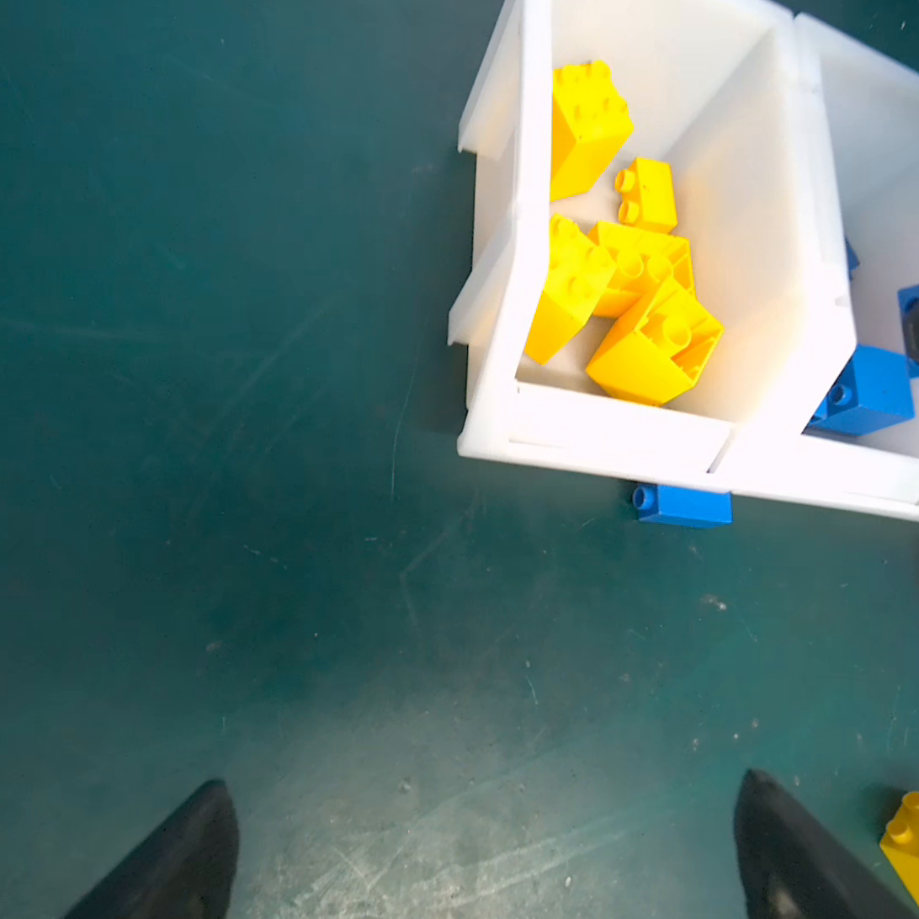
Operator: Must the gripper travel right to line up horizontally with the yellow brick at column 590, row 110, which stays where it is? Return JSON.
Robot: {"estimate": true}
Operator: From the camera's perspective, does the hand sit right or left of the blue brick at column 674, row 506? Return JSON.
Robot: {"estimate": "left"}
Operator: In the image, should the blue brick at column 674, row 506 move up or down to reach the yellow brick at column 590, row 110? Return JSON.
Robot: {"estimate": "up"}
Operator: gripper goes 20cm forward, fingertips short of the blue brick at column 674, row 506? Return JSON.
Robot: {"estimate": false}
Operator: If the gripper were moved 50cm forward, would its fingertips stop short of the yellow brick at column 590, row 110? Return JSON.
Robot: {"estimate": false}
